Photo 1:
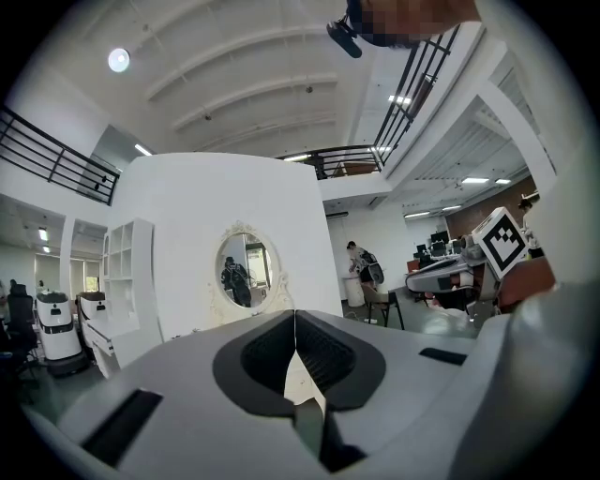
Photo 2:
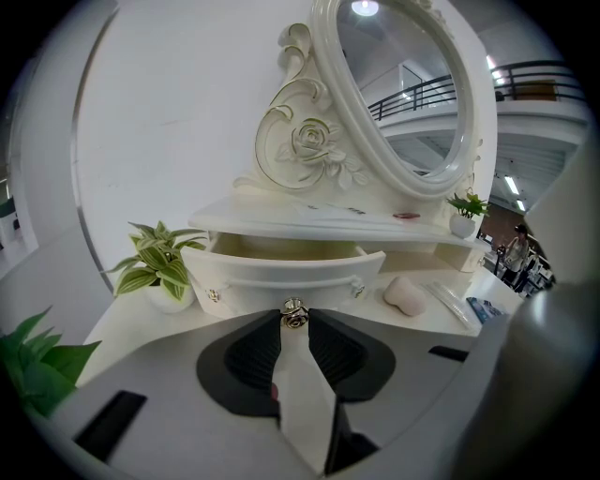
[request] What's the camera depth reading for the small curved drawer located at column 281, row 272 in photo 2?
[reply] 0.10 metres
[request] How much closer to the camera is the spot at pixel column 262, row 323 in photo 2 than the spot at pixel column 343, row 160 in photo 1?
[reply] 3.06 metres
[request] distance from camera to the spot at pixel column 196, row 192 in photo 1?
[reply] 1.19 metres
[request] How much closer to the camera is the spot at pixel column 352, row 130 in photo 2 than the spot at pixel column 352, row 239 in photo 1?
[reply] 3.55 metres
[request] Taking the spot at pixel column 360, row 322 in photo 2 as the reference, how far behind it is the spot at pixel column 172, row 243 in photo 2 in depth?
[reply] 0.03 metres
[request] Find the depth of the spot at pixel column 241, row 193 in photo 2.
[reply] 0.22 metres
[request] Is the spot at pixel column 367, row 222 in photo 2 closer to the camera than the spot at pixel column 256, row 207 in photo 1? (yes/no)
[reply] yes
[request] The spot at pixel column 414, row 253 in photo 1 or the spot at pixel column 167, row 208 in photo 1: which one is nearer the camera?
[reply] the spot at pixel column 167, row 208 in photo 1
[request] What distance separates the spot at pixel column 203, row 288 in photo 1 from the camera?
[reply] 1.04 metres
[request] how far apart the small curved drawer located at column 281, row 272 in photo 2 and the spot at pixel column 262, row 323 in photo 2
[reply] 0.04 metres
